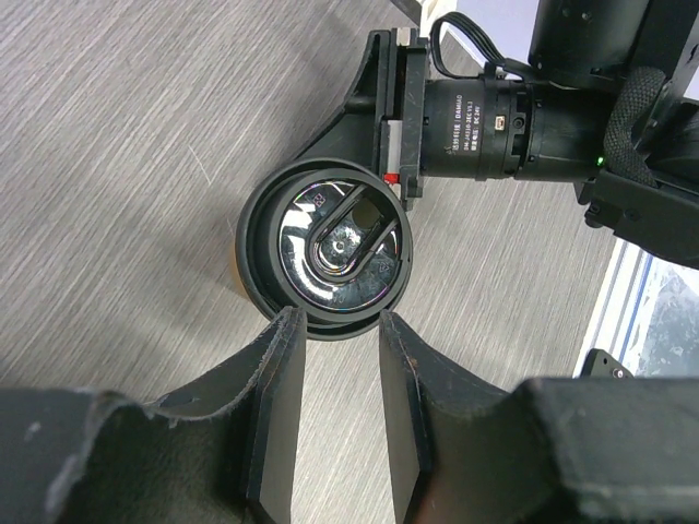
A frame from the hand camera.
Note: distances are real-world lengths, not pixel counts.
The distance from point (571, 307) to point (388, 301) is 31 cm.
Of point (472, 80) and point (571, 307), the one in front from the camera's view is point (472, 80).
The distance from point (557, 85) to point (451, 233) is 16 cm.
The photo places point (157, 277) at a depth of 26 cm.
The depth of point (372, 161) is 24 cm.
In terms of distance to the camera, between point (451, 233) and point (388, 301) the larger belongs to point (451, 233).
